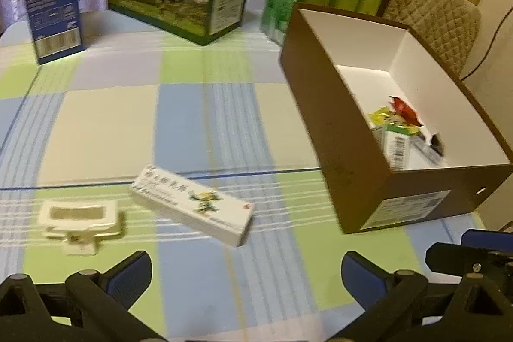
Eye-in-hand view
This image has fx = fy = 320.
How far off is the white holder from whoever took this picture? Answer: around 28.8 cm
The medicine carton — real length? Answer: around 12.9 cm
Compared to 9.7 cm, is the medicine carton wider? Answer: no
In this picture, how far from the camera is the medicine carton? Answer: around 31.8 cm
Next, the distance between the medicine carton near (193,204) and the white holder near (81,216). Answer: around 11.6 cm
